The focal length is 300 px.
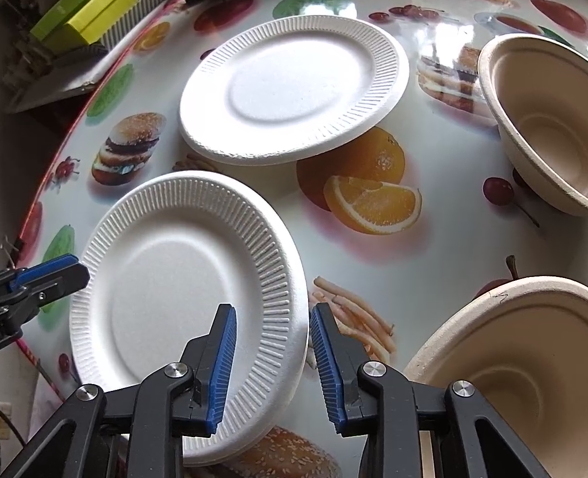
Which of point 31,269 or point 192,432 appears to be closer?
point 192,432

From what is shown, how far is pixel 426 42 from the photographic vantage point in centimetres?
19.0

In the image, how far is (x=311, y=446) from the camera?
12.4 centimetres

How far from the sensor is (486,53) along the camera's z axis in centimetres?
11.6

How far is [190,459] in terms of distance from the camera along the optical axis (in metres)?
0.117

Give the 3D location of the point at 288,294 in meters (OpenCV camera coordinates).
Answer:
(-0.002, 0.024, 0.131)

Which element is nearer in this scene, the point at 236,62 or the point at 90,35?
the point at 236,62

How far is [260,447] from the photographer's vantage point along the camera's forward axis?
0.129 m

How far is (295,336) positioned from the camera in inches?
4.87

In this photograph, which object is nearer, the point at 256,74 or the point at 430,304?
the point at 430,304

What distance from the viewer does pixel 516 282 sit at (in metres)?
0.087

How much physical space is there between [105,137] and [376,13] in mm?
306

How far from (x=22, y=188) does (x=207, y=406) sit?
46.82 inches

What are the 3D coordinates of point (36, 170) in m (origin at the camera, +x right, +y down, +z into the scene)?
(-0.944, -0.252, 0.779)

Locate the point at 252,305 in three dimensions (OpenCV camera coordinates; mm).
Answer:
(-20, 32, 142)

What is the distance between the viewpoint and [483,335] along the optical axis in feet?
0.310

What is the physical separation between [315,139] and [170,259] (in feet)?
0.357

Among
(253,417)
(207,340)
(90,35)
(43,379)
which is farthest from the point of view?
(90,35)

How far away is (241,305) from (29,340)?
0.263 meters

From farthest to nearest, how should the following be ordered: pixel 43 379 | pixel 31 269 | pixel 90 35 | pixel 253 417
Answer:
1. pixel 90 35
2. pixel 43 379
3. pixel 31 269
4. pixel 253 417

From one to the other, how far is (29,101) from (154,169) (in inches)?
30.14

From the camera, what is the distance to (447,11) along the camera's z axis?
0.655ft
